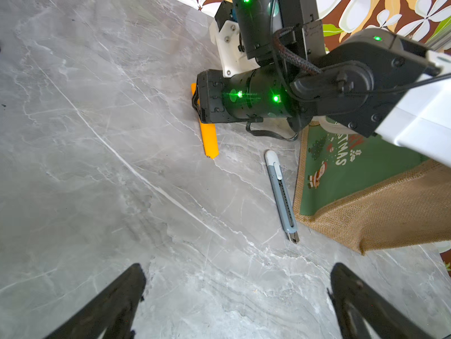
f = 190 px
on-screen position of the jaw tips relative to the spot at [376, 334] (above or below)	Above.
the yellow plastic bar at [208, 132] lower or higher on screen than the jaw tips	Higher.
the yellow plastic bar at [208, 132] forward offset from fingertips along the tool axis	0.257 m.
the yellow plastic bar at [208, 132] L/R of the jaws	Left.
